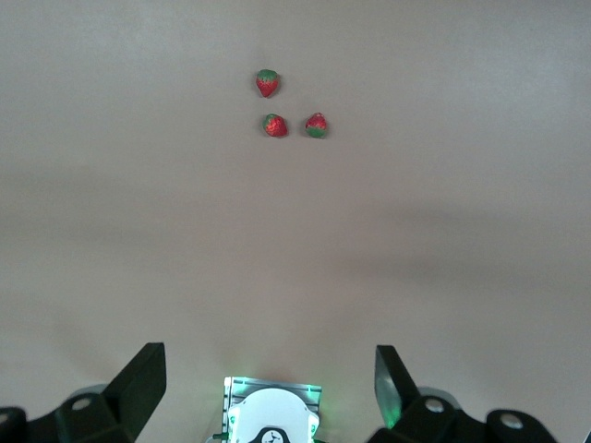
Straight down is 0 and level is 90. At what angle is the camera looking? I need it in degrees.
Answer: 18 degrees
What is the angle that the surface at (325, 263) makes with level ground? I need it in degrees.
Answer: 0 degrees
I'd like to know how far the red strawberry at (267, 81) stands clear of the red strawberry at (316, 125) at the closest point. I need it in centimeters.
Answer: 6.7 cm
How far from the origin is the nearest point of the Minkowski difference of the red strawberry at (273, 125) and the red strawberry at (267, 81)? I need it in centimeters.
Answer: 2.5 cm
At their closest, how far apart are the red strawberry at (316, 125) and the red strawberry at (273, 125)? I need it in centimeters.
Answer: 2.9 cm
